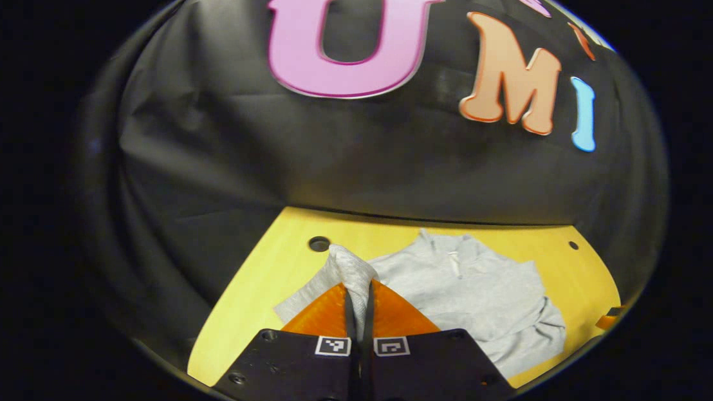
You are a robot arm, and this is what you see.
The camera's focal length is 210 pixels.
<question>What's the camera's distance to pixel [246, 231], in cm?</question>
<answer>51.6</answer>
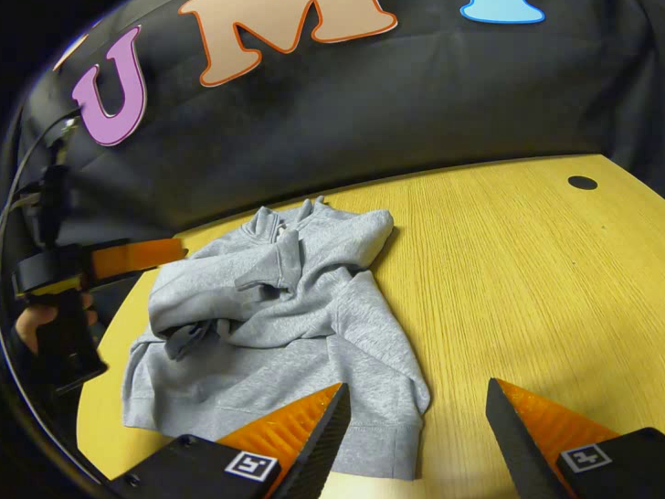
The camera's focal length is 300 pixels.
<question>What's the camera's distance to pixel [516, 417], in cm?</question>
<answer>8.2</answer>
